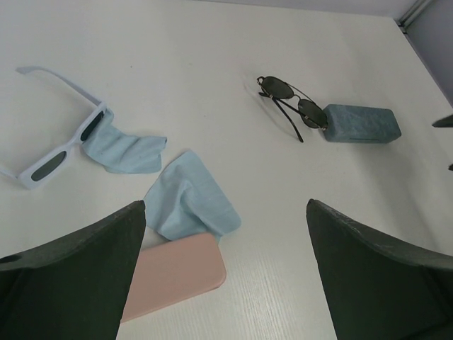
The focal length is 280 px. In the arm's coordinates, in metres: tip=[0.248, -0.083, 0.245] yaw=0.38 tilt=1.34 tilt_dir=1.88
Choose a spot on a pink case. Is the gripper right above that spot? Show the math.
Pink case: at (177, 270)
Where the gripper would land: (179, 257)
Error right in the image ≈ -0.002 m
Error up in the image ≈ -0.015 m
Image right, in the arm's axes = (cos(yaw), sin(yaw)) = (cos(0.38), sin(0.38)) = (0.929, 0.371)
Image up, in the arm's axes = (-sin(yaw), cos(yaw)) = (-0.371, 0.929)
Move = error right × image right + error up × image up = -0.002 × (0.929, 0.371) + (-0.015) × (-0.371, 0.929) = (0.004, -0.015) m
Goal = tip + move = (0.248, -0.083) + (0.004, -0.015) = (0.252, -0.098) m
Distance to move = √(0.004² + (-0.015)²) = 0.016 m
Lined up (within 0.02 m)? 0.016 < 0.02, so yes
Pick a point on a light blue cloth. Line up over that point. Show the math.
Light blue cloth: at (186, 203)
Where the gripper would land: (179, 257)
Error right in the image ≈ 0.007 m
Error up in the image ≈ 0.074 m
Image right, in the arm's axes = (cos(yaw), sin(yaw)) = (cos(0.38), sin(0.38)) = (0.929, 0.371)
Image up, in the arm's axes = (-sin(yaw), cos(yaw)) = (-0.371, 0.929)
Move = error right × image right + error up × image up = 0.007 × (0.929, 0.371) + 0.074 × (-0.371, 0.929) = (-0.021, 0.071) m
Goal = tip + move = (0.248, -0.083) + (-0.021, 0.071) = (0.227, -0.012) m
Distance to move = √((-0.021)² + 0.071²) = 0.074 m
Already lined up (within 0.02 m)? 0.074 ≥ 0.02, so no
